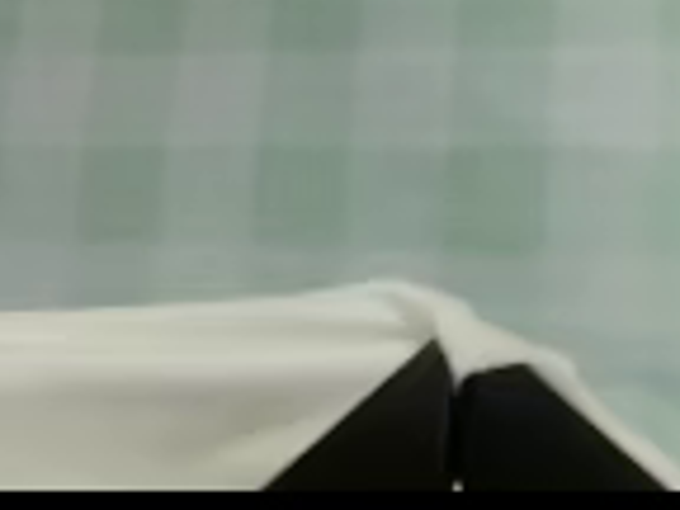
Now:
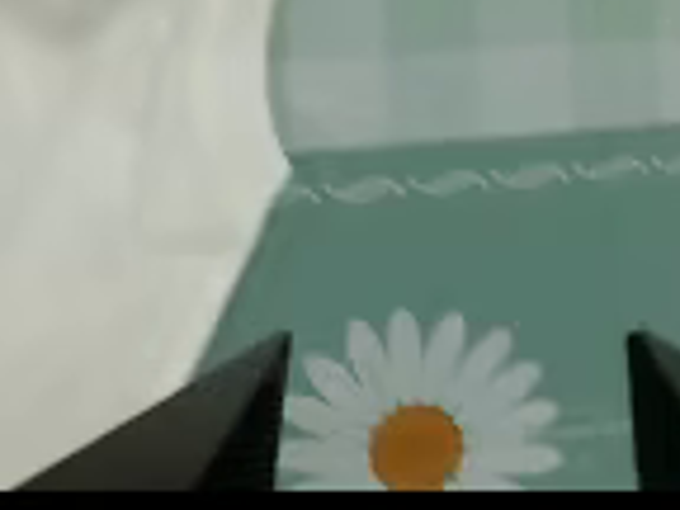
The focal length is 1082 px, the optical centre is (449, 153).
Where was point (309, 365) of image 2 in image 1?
out of view
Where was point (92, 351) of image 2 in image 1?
out of view
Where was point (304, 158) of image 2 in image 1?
out of view
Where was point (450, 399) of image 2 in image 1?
out of view
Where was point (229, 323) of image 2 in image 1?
out of view
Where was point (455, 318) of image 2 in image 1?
out of view
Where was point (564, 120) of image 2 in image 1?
out of view
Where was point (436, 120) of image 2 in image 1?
out of view
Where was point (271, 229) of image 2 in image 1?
out of view
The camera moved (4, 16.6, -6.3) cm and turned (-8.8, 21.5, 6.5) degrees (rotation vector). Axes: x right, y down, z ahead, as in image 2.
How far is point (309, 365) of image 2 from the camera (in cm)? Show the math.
In image 1: out of view, so can't triangulate
Depth by eye ~ 44.7 cm
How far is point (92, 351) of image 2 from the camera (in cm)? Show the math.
In image 1: out of view, so can't triangulate
Depth by eye ~ 43.6 cm
